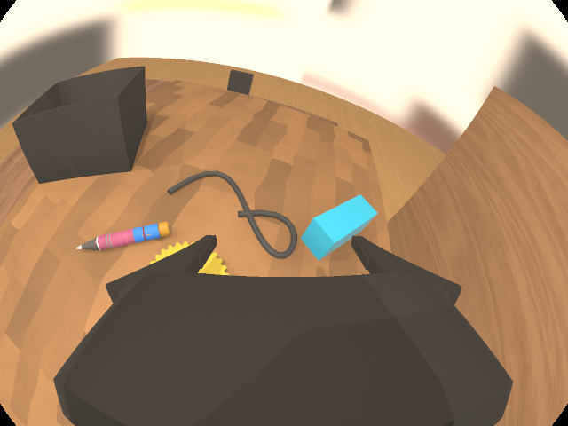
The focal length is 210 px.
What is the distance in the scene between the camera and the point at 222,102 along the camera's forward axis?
0.323 meters

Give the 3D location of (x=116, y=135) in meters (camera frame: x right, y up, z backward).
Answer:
(-0.153, 0.071, -0.144)

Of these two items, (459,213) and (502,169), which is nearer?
(502,169)

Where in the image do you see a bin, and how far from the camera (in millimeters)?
(85, 125), 120 millimeters

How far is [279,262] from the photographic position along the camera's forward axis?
0.558ft

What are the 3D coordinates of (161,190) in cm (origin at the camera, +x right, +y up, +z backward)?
(-11.6, 2.2, -17.9)

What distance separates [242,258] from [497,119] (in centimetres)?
54.1

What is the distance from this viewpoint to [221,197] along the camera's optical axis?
7.67 inches

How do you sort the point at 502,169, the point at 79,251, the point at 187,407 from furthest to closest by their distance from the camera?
the point at 502,169 > the point at 79,251 > the point at 187,407

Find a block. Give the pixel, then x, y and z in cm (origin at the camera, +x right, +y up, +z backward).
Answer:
(337, 226), at (4.4, -1.1, -17.1)

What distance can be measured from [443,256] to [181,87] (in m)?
0.650

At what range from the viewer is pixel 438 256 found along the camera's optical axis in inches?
15.11

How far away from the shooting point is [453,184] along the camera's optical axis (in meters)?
0.380

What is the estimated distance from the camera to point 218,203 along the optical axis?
19.0 cm

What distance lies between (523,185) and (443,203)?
21.4cm

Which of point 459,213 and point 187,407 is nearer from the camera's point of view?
point 187,407

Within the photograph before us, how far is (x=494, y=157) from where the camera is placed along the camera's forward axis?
0.266 m

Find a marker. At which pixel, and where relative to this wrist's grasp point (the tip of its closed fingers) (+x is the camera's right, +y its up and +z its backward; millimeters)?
(128, 237), offset (-118, -4, -24)

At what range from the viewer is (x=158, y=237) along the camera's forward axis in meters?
0.146

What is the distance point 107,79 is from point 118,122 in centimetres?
11.5
